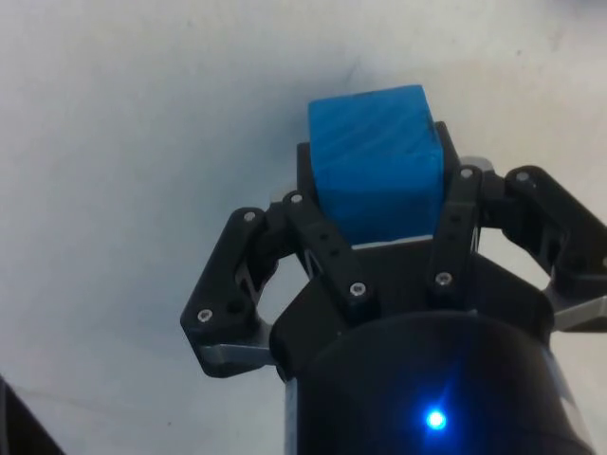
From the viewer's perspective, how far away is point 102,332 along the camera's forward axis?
1.486 ft

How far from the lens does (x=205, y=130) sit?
32.3cm

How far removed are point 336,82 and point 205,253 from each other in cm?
15.3

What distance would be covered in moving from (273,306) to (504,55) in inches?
9.13

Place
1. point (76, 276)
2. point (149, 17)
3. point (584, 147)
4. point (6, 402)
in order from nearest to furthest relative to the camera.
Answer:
1. point (149, 17)
2. point (584, 147)
3. point (76, 276)
4. point (6, 402)

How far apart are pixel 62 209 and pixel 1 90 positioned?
0.276ft

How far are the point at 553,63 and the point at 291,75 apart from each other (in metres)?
0.132

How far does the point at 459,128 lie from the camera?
0.319 meters

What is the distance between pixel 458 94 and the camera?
1.001ft

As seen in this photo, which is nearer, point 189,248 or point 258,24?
point 258,24

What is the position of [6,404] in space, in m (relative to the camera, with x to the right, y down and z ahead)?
(-0.263, 0.146, 0.511)

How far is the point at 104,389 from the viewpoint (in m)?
0.508

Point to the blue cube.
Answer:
[377,161]

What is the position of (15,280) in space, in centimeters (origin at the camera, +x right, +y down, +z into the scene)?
(-20.5, 3.0, 41.2)

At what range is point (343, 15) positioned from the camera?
0.909 feet

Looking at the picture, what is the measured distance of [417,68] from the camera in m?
0.295

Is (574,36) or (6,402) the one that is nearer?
(574,36)

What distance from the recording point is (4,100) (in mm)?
312
